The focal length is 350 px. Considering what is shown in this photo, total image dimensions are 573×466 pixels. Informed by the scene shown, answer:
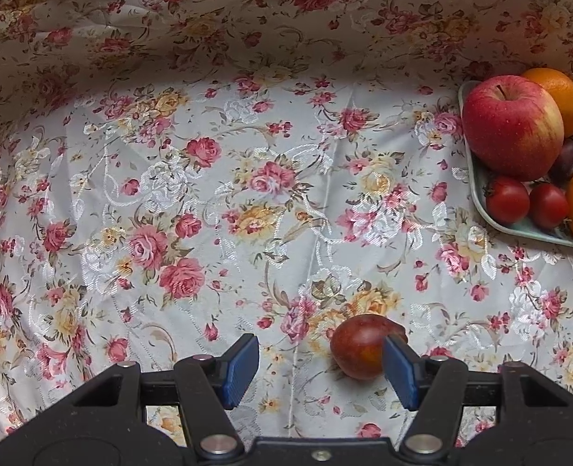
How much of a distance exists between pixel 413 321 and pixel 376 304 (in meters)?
0.026

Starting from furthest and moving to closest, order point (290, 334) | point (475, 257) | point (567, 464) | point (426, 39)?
point (426, 39) → point (475, 257) → point (290, 334) → point (567, 464)

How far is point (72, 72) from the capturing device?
0.850 ft

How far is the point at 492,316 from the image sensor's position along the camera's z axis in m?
0.198

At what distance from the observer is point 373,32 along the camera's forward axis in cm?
23.9

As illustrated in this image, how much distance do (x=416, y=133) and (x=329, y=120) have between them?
0.068m

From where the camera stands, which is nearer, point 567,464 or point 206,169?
point 567,464

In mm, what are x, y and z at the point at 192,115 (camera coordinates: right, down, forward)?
(-72, -89, 247)

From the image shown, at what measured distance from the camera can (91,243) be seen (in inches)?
8.34

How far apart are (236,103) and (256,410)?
0.693 ft

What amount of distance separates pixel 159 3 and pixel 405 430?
333 millimetres

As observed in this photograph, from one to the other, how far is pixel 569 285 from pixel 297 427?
23.0 cm

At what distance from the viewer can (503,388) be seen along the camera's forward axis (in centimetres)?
7.1

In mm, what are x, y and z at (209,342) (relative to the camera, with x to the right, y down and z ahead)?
(-45, 63, 192)

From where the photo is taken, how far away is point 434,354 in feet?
0.618

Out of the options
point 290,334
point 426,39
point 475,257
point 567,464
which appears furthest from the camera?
point 426,39

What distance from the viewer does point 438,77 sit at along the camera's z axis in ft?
0.868

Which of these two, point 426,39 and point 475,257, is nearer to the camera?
point 475,257

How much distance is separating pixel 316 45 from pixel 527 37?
179 millimetres

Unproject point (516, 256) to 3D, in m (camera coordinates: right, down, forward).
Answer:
(0.166, 0.014, 0.213)

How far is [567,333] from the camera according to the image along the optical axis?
7.54 inches

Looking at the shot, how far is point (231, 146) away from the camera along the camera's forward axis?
237 mm

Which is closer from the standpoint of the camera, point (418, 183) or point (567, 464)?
point (567, 464)
